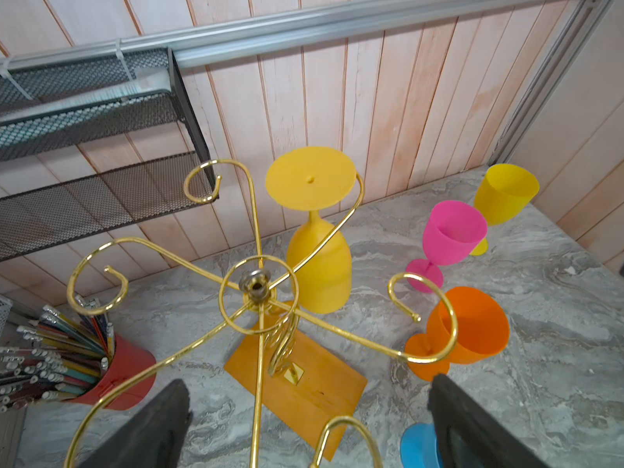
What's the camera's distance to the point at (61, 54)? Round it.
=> 28 cm
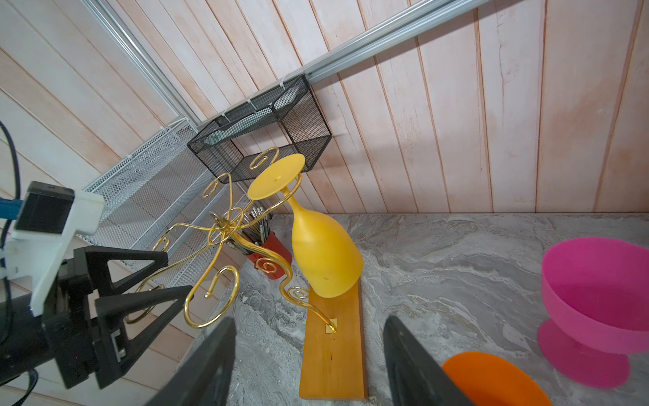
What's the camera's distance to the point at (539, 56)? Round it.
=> 30 cm
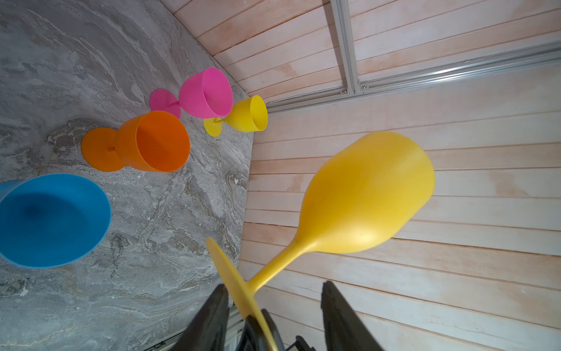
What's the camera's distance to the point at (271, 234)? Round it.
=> 74 cm
